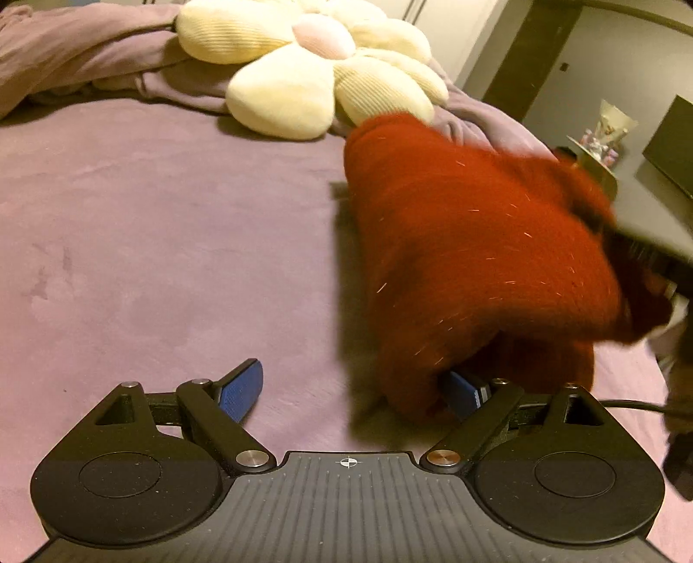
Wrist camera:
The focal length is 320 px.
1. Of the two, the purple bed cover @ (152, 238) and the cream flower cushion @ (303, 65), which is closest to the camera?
the purple bed cover
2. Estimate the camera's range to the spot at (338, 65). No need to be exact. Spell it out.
forty-five centimetres
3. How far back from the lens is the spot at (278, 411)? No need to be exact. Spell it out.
sixteen centimetres
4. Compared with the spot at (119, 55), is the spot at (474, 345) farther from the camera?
nope
